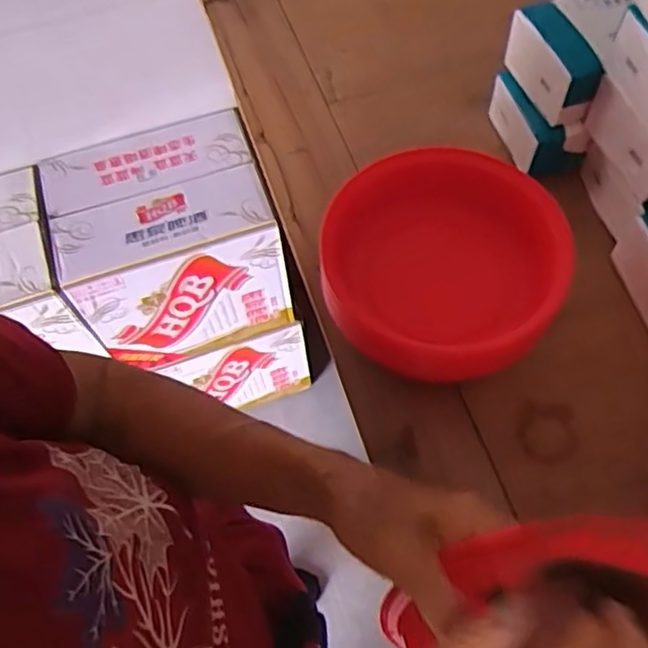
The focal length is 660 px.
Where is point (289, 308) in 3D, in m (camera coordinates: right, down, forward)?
(-0.057, -0.026, 1.110)

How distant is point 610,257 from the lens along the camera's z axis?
0.546 m

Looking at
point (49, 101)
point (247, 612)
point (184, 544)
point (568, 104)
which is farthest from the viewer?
point (49, 101)

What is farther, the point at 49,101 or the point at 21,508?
the point at 49,101

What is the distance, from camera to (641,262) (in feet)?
1.658

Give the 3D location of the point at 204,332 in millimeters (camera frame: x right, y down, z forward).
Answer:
(-197, 15, 1092)

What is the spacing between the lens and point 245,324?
1113 mm

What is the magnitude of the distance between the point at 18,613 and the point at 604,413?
1.320ft

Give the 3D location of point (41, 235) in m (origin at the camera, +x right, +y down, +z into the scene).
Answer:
(-0.386, -0.121, 0.904)

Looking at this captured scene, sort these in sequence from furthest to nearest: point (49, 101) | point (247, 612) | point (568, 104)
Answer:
point (49, 101) > point (568, 104) > point (247, 612)

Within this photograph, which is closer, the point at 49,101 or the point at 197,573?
the point at 197,573

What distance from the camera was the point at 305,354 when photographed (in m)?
1.260

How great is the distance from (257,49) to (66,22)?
317mm

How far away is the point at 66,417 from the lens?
1.166 feet

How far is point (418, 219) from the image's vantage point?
1.676 feet

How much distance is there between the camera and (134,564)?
0.314 meters

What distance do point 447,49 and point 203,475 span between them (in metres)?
0.508

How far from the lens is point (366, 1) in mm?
704

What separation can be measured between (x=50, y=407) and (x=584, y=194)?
0.455 metres

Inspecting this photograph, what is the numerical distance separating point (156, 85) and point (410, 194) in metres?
0.576

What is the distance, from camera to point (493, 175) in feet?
1.595

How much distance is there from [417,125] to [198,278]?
42.9 cm

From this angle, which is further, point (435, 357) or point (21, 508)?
point (435, 357)
